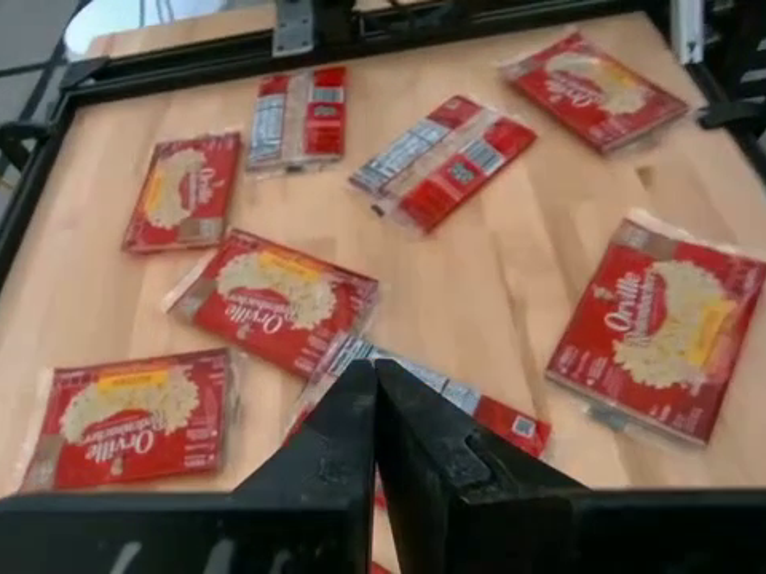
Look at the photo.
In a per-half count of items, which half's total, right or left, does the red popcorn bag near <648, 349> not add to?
Left
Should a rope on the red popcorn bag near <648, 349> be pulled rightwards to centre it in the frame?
No
